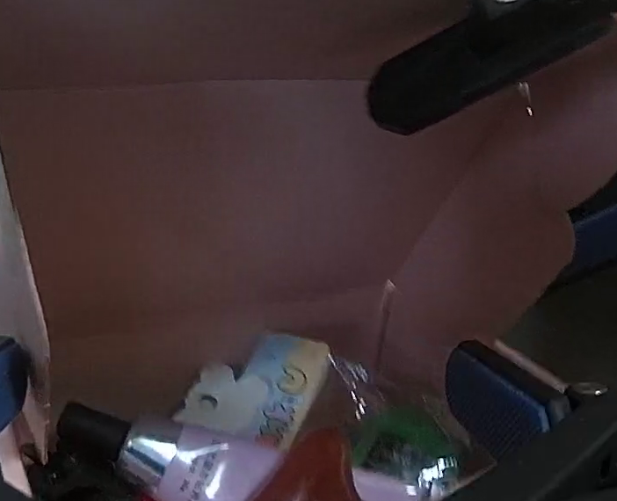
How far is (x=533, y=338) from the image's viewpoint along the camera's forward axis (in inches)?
14.40

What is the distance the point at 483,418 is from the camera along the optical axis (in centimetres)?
12.4

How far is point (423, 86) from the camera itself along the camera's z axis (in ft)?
0.436

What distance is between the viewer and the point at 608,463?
87 mm

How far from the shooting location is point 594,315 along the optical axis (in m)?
0.398

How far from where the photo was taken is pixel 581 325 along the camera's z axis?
38.4 cm

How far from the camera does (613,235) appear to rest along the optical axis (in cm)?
19.9

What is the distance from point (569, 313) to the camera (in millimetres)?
401

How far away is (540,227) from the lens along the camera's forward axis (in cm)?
19.9
